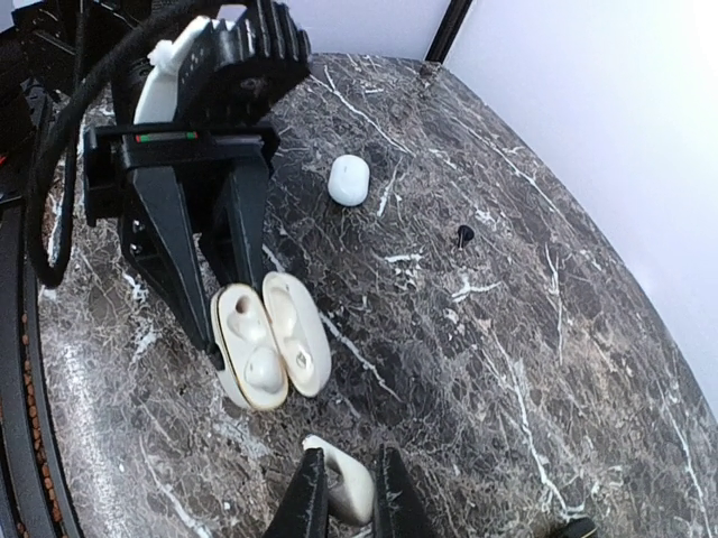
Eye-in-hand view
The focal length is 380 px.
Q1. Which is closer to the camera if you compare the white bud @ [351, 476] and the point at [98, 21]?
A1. The white bud @ [351, 476]

